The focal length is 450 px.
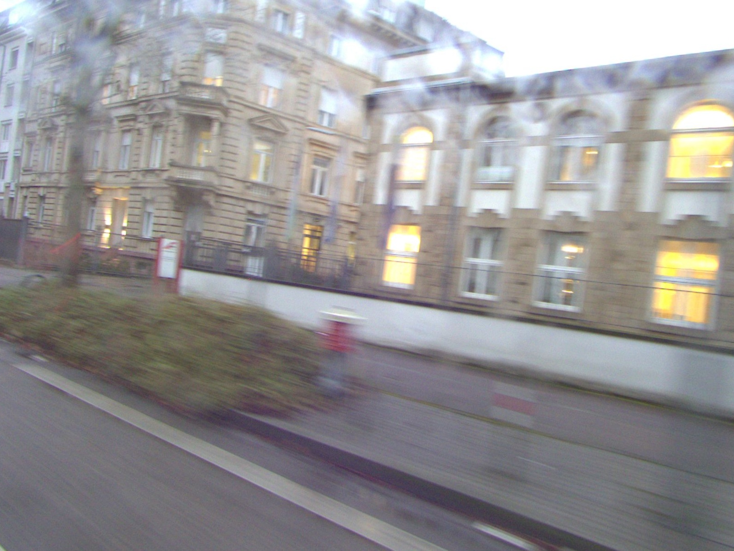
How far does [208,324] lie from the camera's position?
19.7 ft

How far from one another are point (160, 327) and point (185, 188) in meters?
19.0

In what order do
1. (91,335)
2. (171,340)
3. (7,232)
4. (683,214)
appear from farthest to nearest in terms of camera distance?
(7,232)
(683,214)
(91,335)
(171,340)

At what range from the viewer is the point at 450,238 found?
1514 cm

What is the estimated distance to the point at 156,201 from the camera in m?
24.3

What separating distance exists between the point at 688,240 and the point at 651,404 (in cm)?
727

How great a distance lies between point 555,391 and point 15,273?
740 inches

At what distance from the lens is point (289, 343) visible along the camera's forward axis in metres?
5.69

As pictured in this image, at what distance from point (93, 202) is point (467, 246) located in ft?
81.6

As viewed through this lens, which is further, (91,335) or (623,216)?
(623,216)

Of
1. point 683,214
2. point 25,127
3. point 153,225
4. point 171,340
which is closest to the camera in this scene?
point 171,340

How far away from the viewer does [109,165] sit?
2750cm

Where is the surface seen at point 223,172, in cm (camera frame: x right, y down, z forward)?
(-736, -508, 2358)

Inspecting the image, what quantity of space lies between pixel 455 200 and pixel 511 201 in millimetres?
1810

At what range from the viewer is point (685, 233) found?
11723 mm

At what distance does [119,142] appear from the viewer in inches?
1064

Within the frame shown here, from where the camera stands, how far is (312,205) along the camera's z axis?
85.9 ft

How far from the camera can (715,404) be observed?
3.10 meters

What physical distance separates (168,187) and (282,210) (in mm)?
5822

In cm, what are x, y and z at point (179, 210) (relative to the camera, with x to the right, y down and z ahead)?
(-960, -322, 2356)

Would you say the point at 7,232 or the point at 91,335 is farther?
the point at 7,232

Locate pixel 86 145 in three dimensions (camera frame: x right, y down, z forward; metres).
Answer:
(-5.42, -2.40, 8.94)

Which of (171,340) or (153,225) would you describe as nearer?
(171,340)
